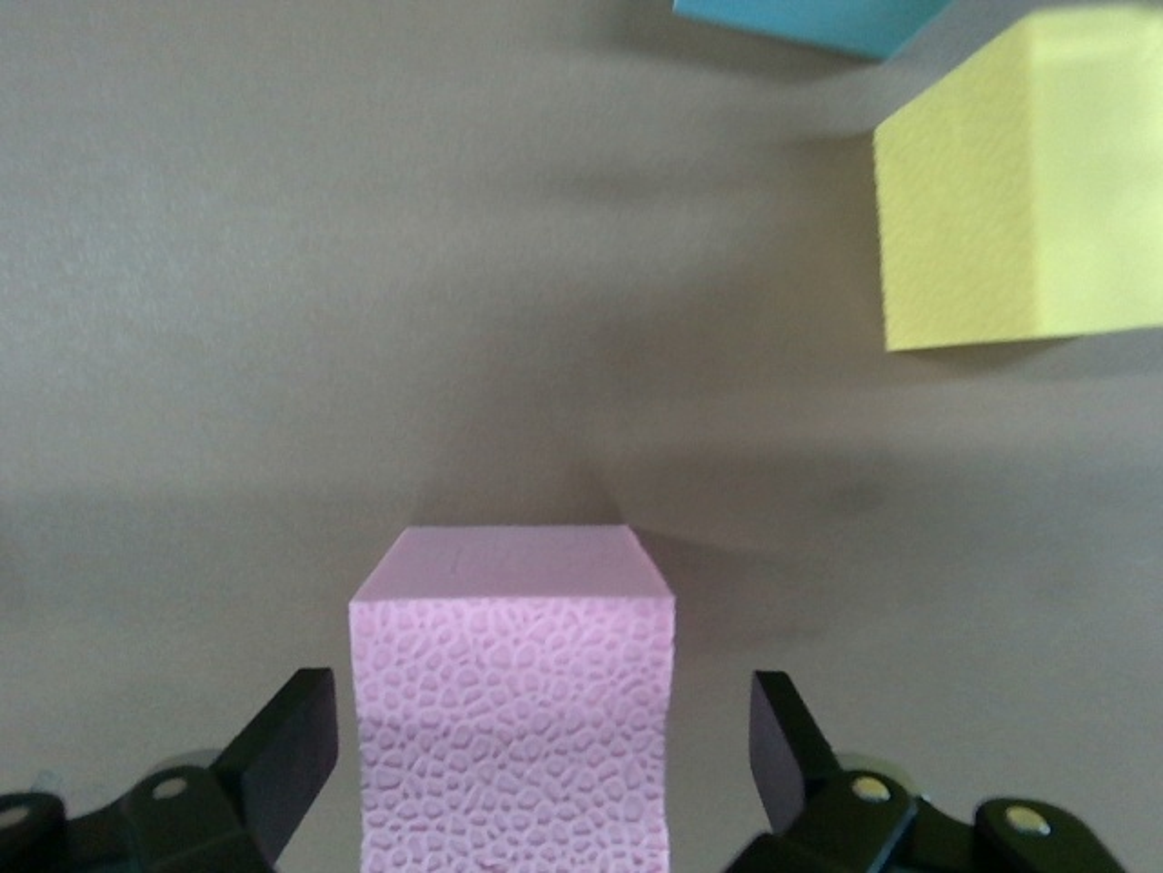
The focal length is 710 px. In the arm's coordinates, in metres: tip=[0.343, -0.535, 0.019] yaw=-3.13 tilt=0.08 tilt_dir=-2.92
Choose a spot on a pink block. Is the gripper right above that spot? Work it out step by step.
Pink block: at (511, 702)
Going straight down, the gripper lands at: (542, 710)
Offset right in the image ≈ -0.006 m
Offset up in the image ≈ 0.019 m
Image right, in the arm's axes = (cos(yaw), sin(yaw)) = (cos(-3.13), sin(-3.13)) = (-1.000, -0.012)
Image up, in the arm's axes = (-sin(yaw), cos(yaw)) = (0.012, -1.000)
Move = offset right * image right + offset up * image up = -0.006 * (-1.000, -0.012) + 0.019 * (0.012, -1.000) = (0.006, -0.019) m
New position = tip + move = (0.343, -0.535) + (0.006, -0.019) = (0.349, -0.554) m
Length of the move = sqrt(0.006^2 + (-0.019)^2) = 0.01992 m
Lined up (within 0.02 m)? 0.01992 < 0.02, so yes
